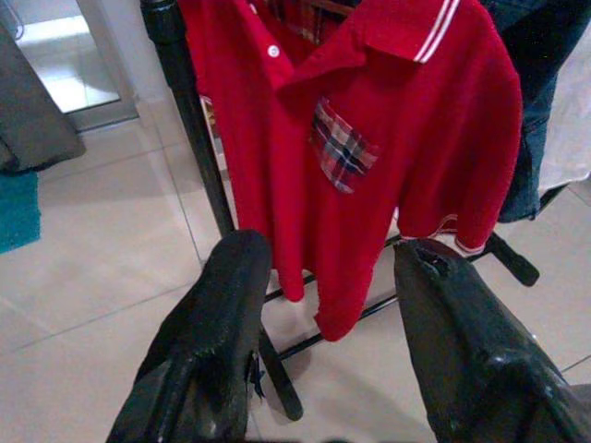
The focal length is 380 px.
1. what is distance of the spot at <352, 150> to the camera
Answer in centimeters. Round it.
35 centimeters.
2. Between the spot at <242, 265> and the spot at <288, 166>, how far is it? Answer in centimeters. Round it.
36 centimeters.
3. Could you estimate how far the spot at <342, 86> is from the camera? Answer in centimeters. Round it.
32 centimeters.
